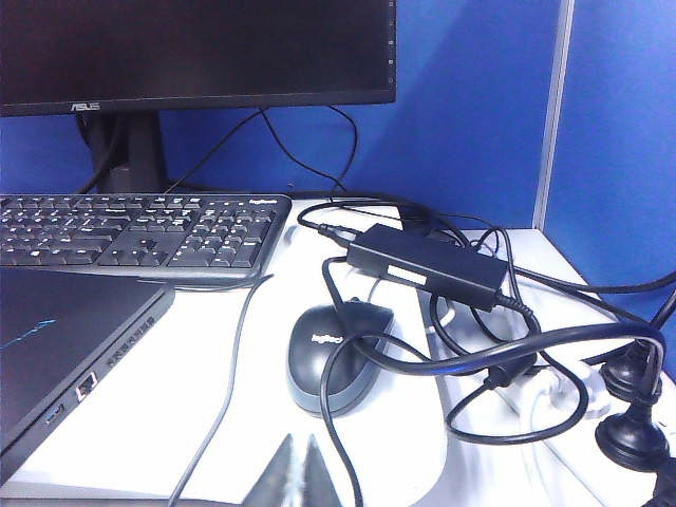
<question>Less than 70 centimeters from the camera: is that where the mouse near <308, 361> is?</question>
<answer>Yes.</answer>
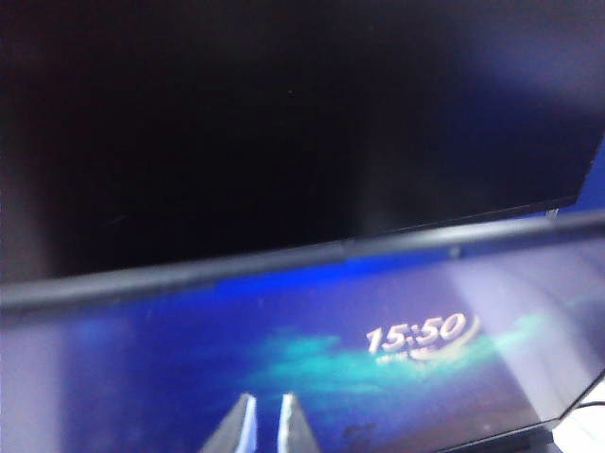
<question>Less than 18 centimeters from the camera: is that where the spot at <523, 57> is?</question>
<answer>No.</answer>
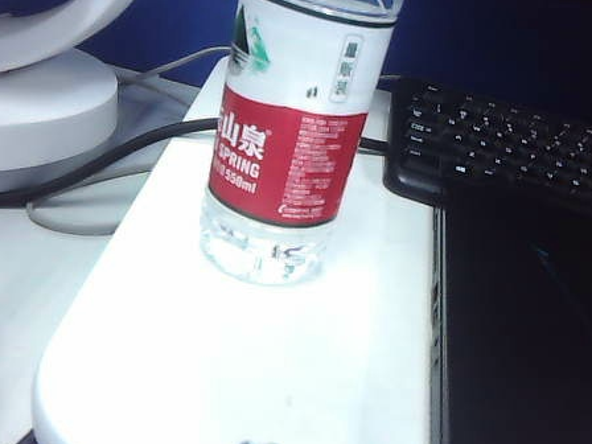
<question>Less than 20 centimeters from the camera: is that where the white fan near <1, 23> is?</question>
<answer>No.</answer>
